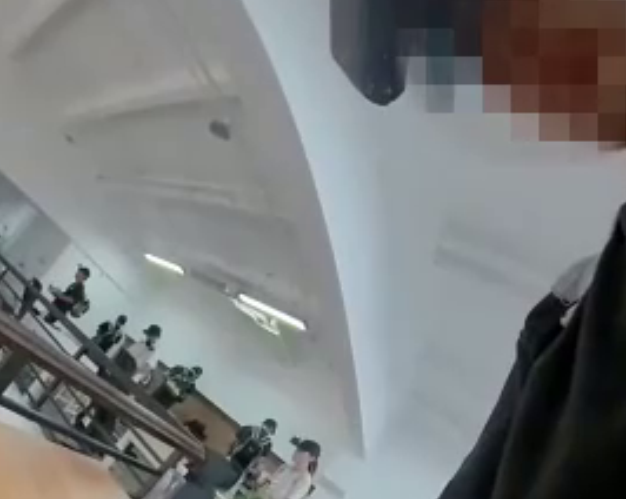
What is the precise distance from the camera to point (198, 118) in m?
3.469

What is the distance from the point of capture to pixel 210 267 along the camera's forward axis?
523.1cm

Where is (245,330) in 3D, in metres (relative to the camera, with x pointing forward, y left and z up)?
(5.348, 0.953, -1.183)

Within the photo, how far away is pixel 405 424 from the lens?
4.325 m

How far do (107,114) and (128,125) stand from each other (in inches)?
11.98

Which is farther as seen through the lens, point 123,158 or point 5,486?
point 123,158

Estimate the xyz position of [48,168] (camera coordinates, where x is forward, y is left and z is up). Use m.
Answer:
(4.562, 3.645, 1.526)

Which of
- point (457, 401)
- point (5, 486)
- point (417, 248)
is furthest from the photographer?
point (457, 401)

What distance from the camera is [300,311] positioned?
4.469 metres

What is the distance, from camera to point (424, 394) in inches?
174.04

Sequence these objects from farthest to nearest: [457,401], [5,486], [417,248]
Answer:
[457,401] > [417,248] > [5,486]

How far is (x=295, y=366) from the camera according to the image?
491.3 centimetres

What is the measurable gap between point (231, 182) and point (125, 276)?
2.698 metres

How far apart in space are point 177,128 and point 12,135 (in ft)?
8.661

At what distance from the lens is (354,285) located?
1.953 metres

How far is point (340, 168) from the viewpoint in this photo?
1.563 metres

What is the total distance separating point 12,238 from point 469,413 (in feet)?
21.727

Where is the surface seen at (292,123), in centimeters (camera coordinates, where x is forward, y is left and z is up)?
(125.0, 4.7, 40.3)

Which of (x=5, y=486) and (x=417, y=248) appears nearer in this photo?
(x=5, y=486)

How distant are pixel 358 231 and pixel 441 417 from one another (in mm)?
3522

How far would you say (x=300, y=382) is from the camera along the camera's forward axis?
4.745 metres

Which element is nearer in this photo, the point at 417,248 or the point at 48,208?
the point at 417,248

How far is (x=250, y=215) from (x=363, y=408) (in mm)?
2318
